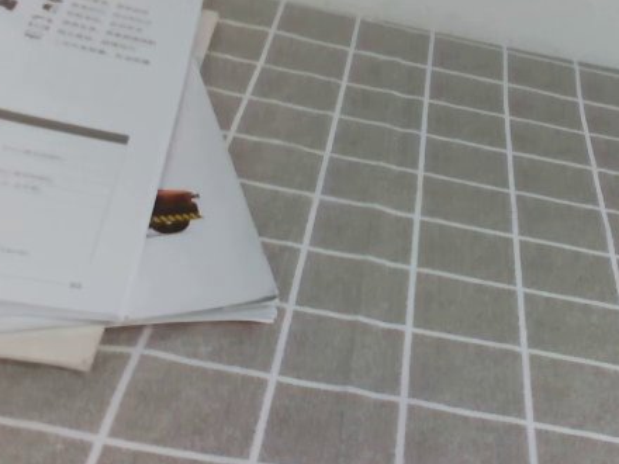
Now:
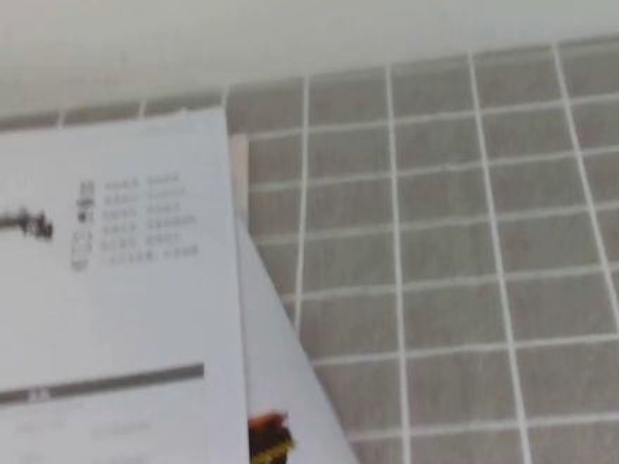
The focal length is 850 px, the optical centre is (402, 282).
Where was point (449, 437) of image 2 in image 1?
[344, 259]
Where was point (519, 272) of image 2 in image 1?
[437, 174]
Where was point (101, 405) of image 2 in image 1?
[20, 133]
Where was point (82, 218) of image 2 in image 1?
[46, 7]
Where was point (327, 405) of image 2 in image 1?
[240, 199]
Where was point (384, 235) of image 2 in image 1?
[324, 116]
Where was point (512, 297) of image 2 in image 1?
[427, 187]
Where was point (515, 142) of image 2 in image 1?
[456, 95]
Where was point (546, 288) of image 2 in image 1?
[458, 191]
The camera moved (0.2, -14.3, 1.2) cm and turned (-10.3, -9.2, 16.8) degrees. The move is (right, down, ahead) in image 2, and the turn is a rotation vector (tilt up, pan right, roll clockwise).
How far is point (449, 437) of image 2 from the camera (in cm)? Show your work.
Same point in image 1: (344, 259)
Lens distortion: small
Without the rotation = (344, 259) rotated by (10.3, 9.2, -16.8) degrees = (452, 104)
Shift in y = 104 - 437 = -333 px
Pixels from centre = 104 - 282 = -178 px
Depth = (focal length * move down - pixels from centre * move ahead) / shift = (850 * (-14.3) - (-178) * 1.2) / (-333) = (-12155 - (-213.6)) / (-333) = -11941.4 / (-333) = 35.9 cm
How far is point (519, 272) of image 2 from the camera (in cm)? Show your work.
Same point in image 1: (437, 174)
Lens distortion: small
Without the rotation = (437, 174) rotated by (10.3, 9.2, -16.8) degrees = (520, -15)
Shift in y = -15 - 272 = -287 px
Pixels from centre = -15 - 282 = -297 px
Depth = (focal length * move down - pixels from centre * move ahead) / shift = (850 * (-14.3) - (-297) * 1.2) / (-287) = (-12155 - (-356.4)) / (-287) = -11798.6 / (-287) = 41.1 cm
